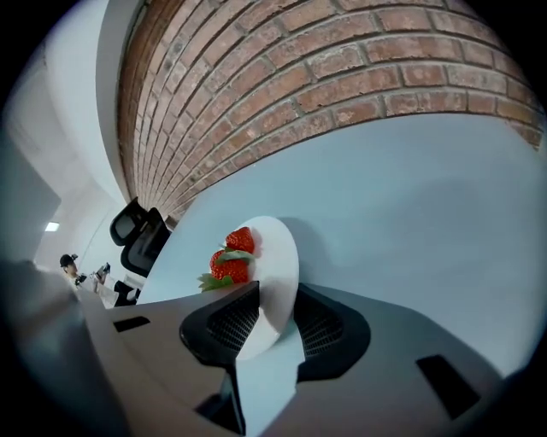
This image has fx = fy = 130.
I'd like the distance from the camera to the strawberries @ x=232, y=265.

About 0.12 m

What's the range from the camera to the spot at pixel x=297, y=162?

About 0.25 m

If I'm looking through this camera, how far away is the spot at pixel x=198, y=225?

About 0.36 m

